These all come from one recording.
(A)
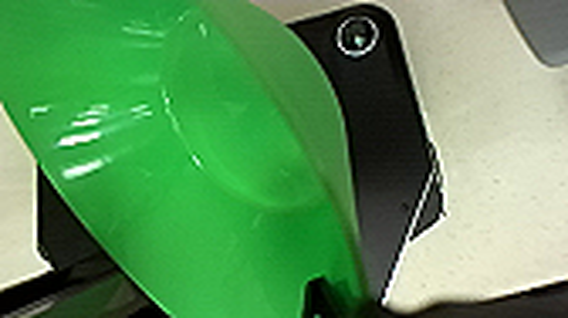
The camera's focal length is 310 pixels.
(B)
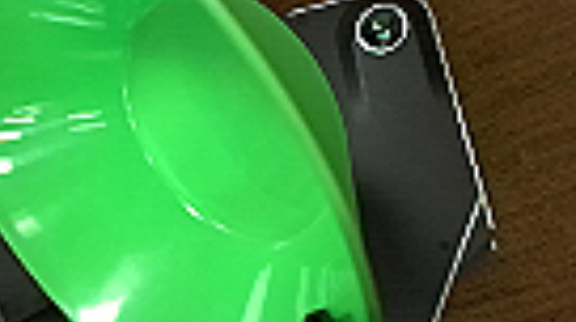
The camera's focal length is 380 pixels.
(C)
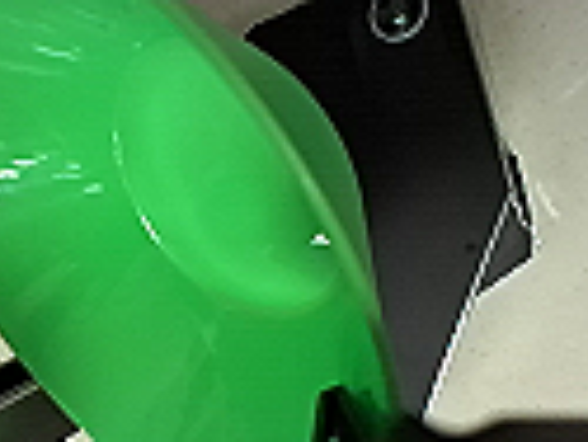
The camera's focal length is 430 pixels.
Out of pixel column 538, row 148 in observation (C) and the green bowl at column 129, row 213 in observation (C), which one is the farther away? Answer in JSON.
{"answer": "pixel column 538, row 148 in observation (C)"}
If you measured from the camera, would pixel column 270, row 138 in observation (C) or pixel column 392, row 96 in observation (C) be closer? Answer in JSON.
{"answer": "pixel column 270, row 138 in observation (C)"}
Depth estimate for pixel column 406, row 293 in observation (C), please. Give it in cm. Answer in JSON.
{"answer_cm": 44}
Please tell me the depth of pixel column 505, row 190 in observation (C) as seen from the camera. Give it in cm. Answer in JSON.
{"answer_cm": 41}
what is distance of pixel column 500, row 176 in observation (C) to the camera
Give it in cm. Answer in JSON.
{"answer_cm": 41}
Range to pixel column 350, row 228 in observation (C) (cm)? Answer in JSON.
{"answer_cm": 11}
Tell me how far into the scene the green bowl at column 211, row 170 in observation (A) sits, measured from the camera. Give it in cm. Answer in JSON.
{"answer_cm": 21}
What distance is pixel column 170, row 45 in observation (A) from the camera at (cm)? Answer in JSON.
{"answer_cm": 19}
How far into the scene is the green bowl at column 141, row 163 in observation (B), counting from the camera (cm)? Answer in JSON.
{"answer_cm": 20}
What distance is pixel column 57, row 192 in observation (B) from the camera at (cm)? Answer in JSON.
{"answer_cm": 19}
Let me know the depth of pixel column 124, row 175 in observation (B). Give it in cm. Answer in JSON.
{"answer_cm": 19}
